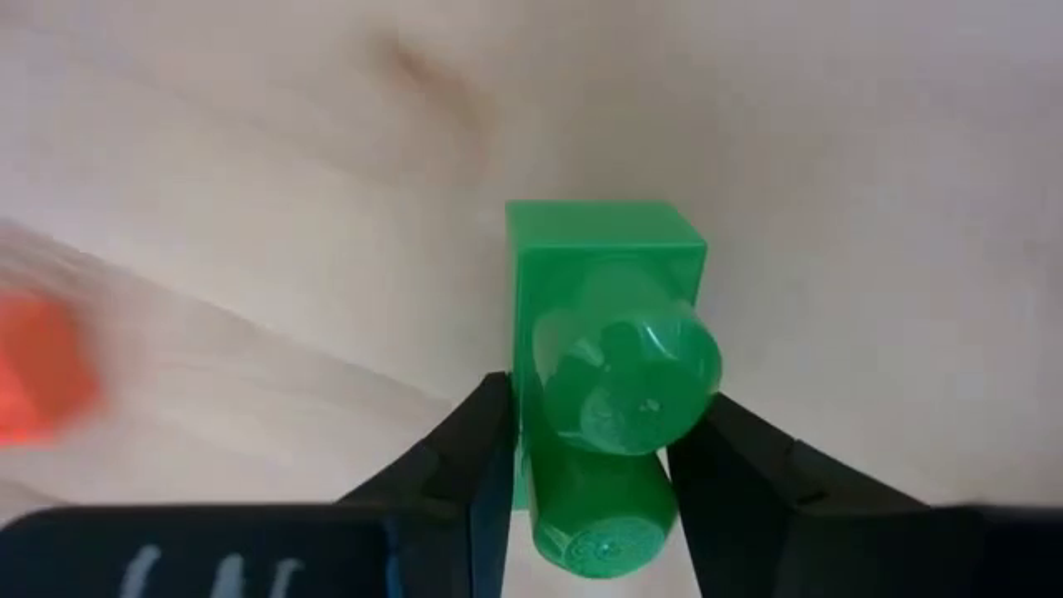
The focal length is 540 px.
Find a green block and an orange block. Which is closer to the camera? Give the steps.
Green block: at (615, 346), depth ≈ 6.9 cm
Orange block: at (50, 389), depth ≈ 13.2 cm
Depths: 6.9 < 13.2
Answer: green block
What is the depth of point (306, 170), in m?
0.113
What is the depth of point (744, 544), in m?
0.069
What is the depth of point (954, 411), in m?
0.126
